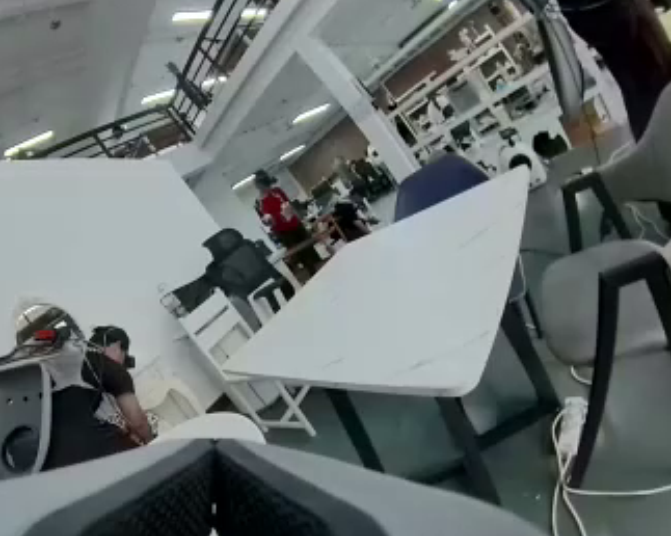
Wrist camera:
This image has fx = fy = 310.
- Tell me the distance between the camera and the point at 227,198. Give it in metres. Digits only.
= 5.59
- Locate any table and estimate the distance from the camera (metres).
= 422,296, 0.58 m
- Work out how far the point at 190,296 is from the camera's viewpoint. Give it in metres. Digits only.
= 1.84
